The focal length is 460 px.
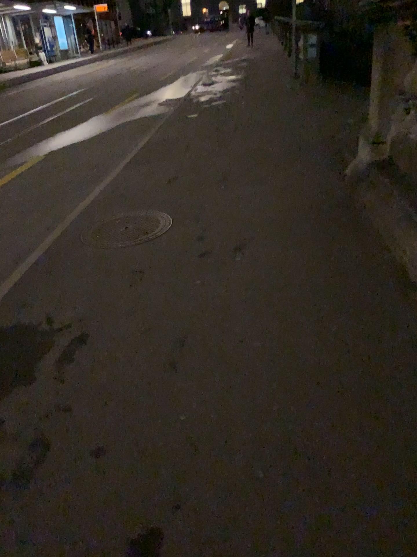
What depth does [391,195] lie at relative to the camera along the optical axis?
9.31ft

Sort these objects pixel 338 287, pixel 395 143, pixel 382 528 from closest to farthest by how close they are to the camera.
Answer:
1. pixel 382 528
2. pixel 338 287
3. pixel 395 143

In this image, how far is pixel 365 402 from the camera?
5.83 feet

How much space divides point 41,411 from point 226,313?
1013 millimetres

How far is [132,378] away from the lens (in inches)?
81.7

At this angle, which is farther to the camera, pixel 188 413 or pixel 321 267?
pixel 321 267

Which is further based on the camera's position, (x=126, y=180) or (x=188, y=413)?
(x=126, y=180)

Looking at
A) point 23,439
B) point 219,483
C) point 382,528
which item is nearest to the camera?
point 382,528

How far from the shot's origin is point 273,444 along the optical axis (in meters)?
1.67

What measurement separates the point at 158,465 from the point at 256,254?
1.67 m

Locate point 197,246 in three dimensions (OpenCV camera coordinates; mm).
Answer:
(-70, -187, 3246)

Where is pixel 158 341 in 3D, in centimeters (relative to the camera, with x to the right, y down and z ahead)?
(-24, 34, 230)

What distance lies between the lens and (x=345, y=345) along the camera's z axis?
210 centimetres

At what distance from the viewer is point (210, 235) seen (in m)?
3.39

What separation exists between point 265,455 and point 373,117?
8.86 ft

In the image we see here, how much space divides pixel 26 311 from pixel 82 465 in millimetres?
1322

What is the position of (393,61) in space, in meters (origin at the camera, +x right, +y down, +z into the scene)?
(1.30, -1.48, 3.23)

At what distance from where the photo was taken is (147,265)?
10.0ft

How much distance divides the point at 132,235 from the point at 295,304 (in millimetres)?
1601

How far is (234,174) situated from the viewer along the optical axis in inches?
181

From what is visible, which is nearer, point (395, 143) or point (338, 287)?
point (338, 287)

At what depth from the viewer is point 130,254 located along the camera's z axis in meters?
3.25

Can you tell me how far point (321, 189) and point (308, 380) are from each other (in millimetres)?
2368
